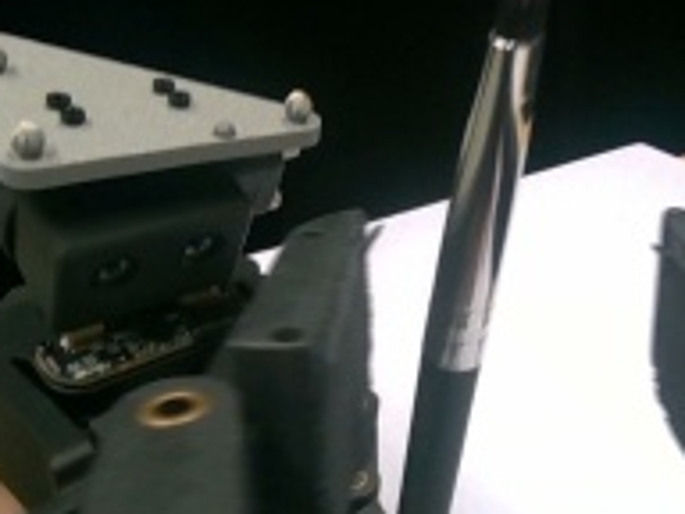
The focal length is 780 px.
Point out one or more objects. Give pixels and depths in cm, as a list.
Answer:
- slim black-handled makeup brush (469, 276): 8.6 cm

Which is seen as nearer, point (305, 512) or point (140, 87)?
point (305, 512)

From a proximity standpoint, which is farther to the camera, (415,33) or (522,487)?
(415,33)

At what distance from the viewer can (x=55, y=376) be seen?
16.9 cm

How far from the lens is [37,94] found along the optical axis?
159 millimetres

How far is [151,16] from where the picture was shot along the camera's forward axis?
1.094m

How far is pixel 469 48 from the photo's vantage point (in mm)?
1296

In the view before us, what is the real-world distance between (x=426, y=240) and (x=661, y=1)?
3.643 ft

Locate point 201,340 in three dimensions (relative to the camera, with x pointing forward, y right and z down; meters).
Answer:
(0.182, -0.031, 0.019)

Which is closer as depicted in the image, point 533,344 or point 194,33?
point 533,344

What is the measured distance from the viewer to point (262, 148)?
0.160 meters

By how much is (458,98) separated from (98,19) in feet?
1.924

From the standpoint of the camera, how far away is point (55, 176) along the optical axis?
0.470ft

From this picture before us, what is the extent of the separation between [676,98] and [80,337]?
149.9cm

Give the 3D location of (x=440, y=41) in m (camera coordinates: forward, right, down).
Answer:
(1.271, 0.165, -0.361)

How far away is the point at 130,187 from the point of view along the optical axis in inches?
6.51

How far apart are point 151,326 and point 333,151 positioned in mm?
1119

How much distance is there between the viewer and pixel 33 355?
176mm
